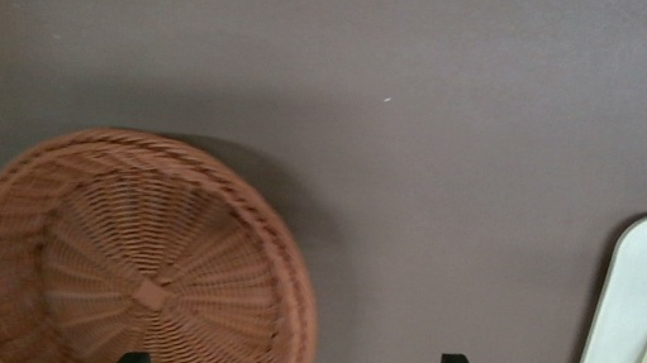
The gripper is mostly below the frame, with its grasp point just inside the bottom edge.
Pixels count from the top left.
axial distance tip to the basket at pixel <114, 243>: 10.1 in
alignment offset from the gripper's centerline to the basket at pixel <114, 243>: Left by 6.9 in; down by 1.0 in
